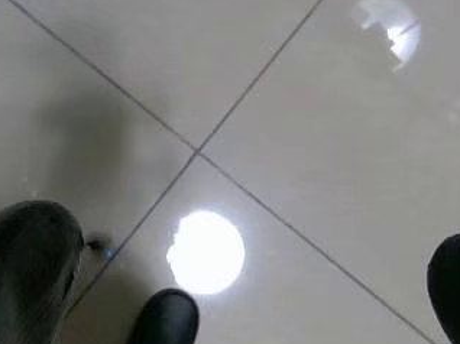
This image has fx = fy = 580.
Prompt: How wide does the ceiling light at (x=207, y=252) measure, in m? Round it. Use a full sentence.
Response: To fit around the ceiling light at (x=207, y=252), the fingers should spread 0.09 meters.

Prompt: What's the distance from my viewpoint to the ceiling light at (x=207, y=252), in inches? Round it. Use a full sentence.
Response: The distance from the camera to the ceiling light at (x=207, y=252) is 26 inches.

